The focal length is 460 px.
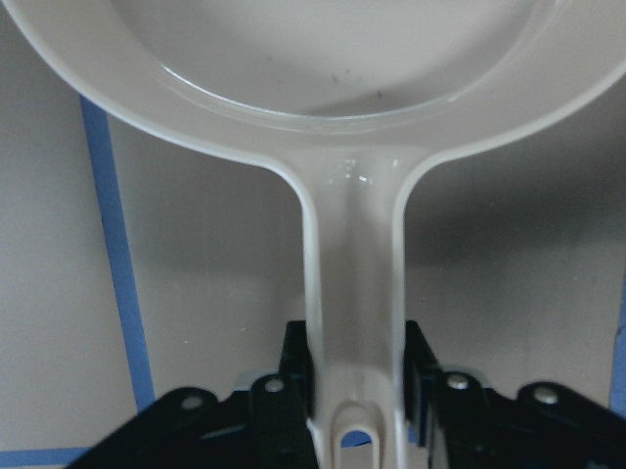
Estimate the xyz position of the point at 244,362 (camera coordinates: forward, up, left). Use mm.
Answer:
(222, -63, 37)

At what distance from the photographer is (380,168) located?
150 mm

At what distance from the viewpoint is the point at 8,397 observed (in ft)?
0.733

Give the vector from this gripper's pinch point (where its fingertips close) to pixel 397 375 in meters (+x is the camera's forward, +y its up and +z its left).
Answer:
(-0.014, -0.007, -0.013)

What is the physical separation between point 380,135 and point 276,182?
52 mm

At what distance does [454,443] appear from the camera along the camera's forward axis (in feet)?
0.281

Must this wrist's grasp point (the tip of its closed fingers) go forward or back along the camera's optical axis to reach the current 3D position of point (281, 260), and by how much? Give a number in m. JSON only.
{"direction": "forward", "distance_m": 0.051}

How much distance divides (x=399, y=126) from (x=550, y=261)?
97 mm

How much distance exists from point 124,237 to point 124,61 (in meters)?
0.077

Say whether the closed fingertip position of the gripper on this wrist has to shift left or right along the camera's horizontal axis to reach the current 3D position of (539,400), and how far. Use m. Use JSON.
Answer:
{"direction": "right", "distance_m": 0.038}

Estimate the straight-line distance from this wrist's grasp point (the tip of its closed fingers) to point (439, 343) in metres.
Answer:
0.079

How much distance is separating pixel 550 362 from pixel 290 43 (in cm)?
19.4

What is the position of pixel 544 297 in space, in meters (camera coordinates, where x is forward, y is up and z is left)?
(0.217, -0.031, -0.106)

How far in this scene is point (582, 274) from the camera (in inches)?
8.47

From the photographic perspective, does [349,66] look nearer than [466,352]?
Yes

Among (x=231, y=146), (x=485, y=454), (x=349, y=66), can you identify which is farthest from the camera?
(x=349, y=66)

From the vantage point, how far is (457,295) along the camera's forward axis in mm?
216

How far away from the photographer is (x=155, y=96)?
0.166 metres

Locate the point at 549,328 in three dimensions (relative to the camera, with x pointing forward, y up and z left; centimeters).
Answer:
(22.1, -4.6, -11.1)

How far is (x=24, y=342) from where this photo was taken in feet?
0.711

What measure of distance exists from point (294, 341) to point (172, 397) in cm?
4.3

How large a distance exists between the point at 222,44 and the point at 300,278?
106 mm

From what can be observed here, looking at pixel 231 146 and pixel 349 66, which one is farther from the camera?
pixel 349 66

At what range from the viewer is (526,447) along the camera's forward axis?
0.326ft

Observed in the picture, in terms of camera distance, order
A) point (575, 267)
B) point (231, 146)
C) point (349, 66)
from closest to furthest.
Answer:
point (231, 146) < point (349, 66) < point (575, 267)

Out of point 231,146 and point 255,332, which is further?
point 255,332

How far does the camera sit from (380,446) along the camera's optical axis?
0.486 feet
